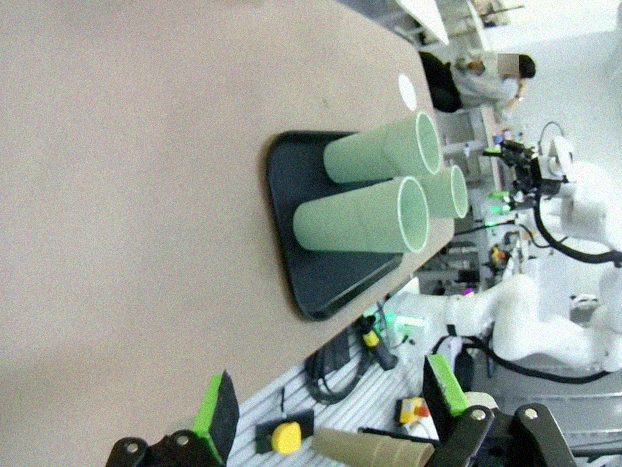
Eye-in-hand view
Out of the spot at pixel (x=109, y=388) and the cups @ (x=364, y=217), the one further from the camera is the cups @ (x=364, y=217).
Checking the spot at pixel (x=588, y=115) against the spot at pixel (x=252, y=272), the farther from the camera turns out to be the spot at pixel (x=588, y=115).
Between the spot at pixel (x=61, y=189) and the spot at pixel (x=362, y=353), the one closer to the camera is the spot at pixel (x=61, y=189).
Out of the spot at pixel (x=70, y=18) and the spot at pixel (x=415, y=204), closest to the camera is the spot at pixel (x=70, y=18).
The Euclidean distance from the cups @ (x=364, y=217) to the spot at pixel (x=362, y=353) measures 54.8 centimeters.
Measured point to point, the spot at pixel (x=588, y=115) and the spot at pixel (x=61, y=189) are 519.8 centimeters apart.
